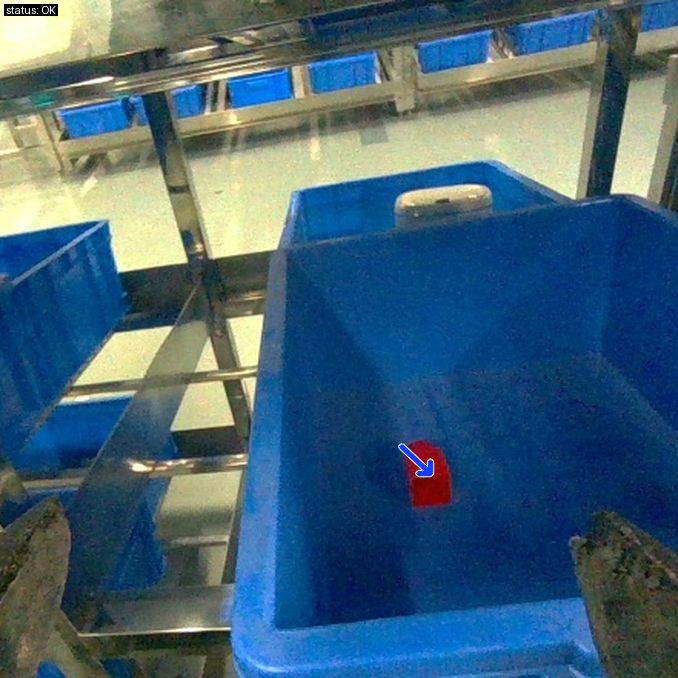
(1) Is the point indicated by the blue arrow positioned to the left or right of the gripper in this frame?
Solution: right
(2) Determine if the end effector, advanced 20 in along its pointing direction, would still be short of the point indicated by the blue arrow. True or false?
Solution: False
